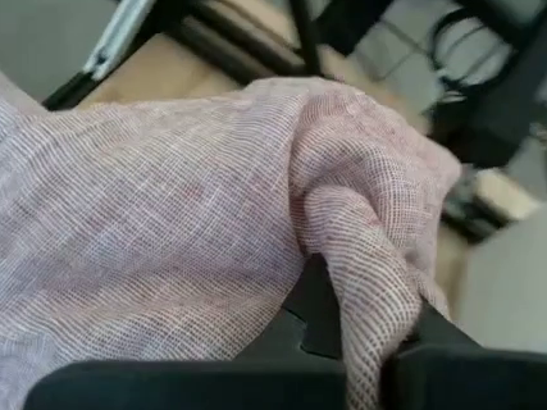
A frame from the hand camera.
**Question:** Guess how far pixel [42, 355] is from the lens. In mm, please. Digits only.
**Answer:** 110

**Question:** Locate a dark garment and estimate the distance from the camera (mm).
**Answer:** no dark garment in this image

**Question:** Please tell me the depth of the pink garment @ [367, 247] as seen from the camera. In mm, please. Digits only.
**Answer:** 88

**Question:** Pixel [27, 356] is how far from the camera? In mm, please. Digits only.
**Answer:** 112

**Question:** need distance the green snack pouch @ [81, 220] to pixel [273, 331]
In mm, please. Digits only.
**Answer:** green snack pouch not visible

